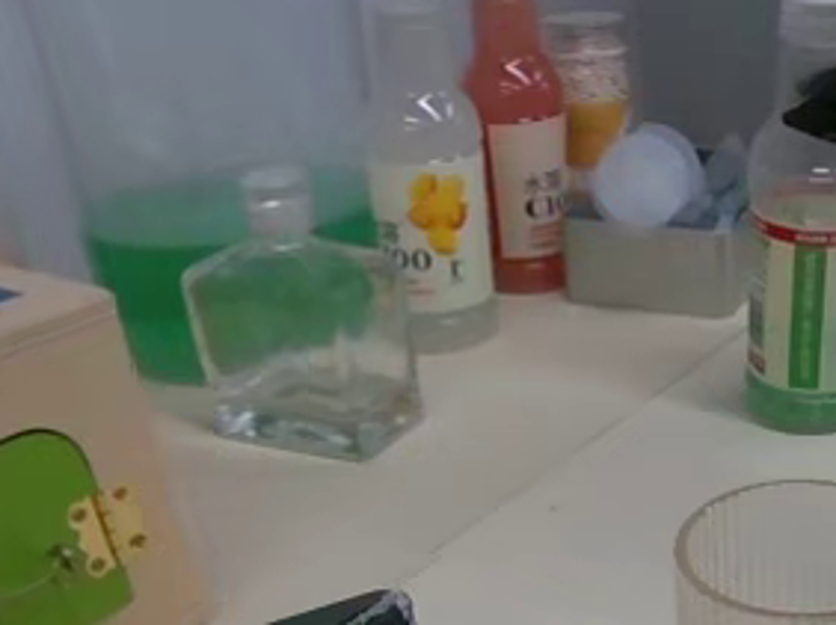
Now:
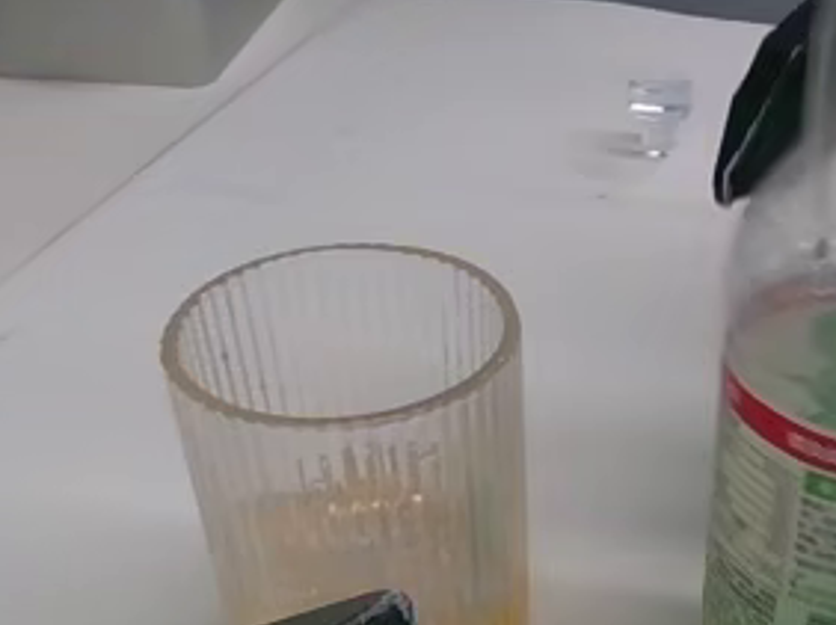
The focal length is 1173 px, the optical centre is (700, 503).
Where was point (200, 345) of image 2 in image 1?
[700, 544]
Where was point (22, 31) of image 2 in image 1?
[599, 270]
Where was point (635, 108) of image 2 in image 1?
out of view
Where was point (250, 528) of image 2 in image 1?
out of view
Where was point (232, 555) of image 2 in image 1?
out of view
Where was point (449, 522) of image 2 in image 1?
out of view
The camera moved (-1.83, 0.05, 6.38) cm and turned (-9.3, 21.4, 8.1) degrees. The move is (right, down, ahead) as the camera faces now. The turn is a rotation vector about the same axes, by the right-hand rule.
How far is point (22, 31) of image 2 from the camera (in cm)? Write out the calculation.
Match in image 1: (599, 270)
Lens distortion: too large to triangulate
Depth by eye ≈ 52.5 cm
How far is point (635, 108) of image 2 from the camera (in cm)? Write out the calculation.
Match in image 1: out of view, so can't triangulate
Depth by eye ≈ 51.7 cm
